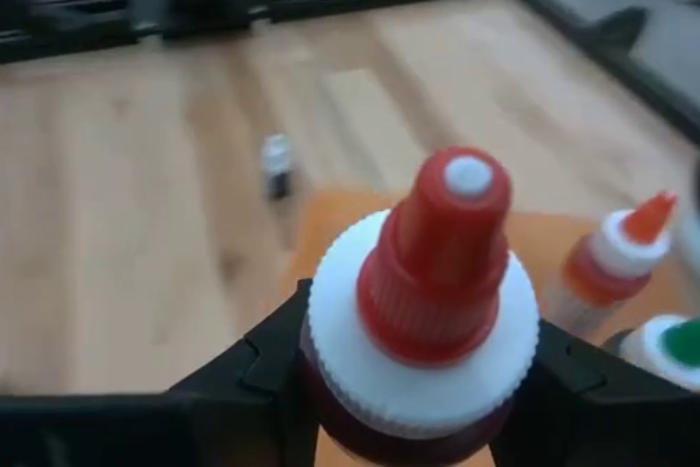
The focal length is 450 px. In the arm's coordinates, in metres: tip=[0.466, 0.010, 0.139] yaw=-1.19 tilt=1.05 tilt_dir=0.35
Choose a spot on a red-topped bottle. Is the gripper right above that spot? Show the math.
Red-topped bottle: at (428, 313)
Spot straight below the gripper: (353, 451)
Offset right in the image ≈ -0.004 m
Offset up in the image ≈ -0.028 m (measured in the arm's xy plane; from this camera angle, the point appears above the landing spot)
Image right, in the arm's axes = (cos(yaw), sin(yaw)) = (cos(-1.19), sin(-1.19)) = (0.372, -0.928)
Image up, in the arm's axes = (-sin(yaw), cos(yaw)) = (0.928, 0.372)
Move = offset right × image right + offset up × image up = -0.004 × (0.372, -0.928) + (-0.028) × (0.928, 0.372) = (-0.027, -0.007) m
Goal = tip + move = (0.466, 0.010) + (-0.027, -0.007) = (0.439, 0.003) m
Length of the move = √((-0.027)² + (-0.007)²) = 0.028 m
Lined up (within 0.02 m)? 0.028 ≥ 0.02, so no
